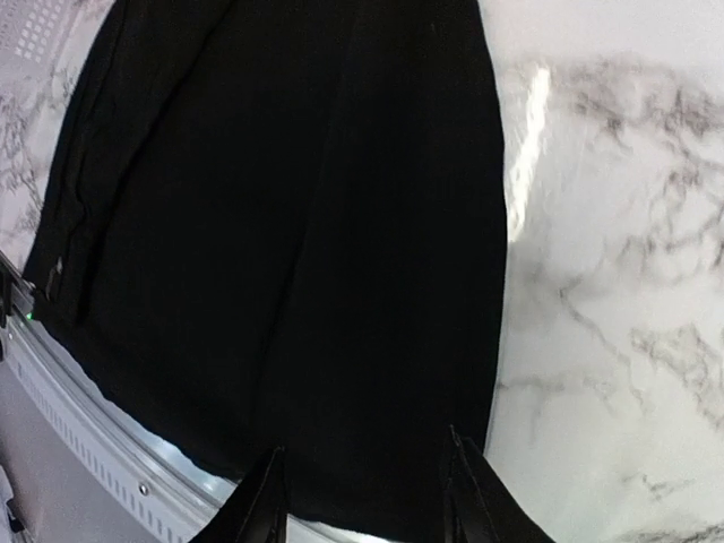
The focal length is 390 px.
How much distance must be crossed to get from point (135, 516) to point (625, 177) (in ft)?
1.217

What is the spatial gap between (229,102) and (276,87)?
30mm

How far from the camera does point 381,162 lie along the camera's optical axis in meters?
0.145

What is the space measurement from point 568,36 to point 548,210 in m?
0.074

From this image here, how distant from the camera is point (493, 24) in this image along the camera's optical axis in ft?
0.436

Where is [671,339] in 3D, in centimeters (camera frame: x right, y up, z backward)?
(11.6, -2.6, -10.7)

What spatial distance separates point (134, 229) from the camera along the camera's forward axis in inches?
8.12

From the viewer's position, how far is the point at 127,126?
0.692ft

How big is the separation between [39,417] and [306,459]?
35.1 cm

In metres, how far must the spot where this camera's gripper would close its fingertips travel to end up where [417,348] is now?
0.057

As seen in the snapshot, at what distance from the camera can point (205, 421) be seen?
0.182 m

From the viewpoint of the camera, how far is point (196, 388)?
0.185 m

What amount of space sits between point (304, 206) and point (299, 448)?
10.6cm

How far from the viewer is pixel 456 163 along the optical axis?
5.29 inches

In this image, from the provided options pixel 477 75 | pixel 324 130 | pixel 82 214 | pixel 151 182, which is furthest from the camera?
pixel 82 214

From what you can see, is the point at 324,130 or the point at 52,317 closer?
the point at 324,130

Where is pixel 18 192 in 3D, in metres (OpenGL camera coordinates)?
(-0.372, 0.084, -0.317)

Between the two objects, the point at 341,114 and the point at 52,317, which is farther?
the point at 52,317

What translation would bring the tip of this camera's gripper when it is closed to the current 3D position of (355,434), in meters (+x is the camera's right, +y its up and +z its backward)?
(0.000, -0.016, -0.056)

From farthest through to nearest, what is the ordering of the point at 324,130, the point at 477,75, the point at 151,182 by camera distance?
the point at 151,182
the point at 324,130
the point at 477,75

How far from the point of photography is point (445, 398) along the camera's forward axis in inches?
5.43

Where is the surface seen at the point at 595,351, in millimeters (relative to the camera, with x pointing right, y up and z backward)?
(87, -30, -120)

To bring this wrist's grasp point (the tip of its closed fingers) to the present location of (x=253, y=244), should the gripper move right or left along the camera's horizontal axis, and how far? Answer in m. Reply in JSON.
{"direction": "left", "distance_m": 0.045}

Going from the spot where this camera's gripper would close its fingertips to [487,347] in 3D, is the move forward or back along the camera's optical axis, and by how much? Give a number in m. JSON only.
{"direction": "forward", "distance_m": 0.040}

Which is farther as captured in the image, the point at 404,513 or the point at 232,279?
the point at 232,279

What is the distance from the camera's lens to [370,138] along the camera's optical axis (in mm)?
146

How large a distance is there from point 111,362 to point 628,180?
11.37 inches
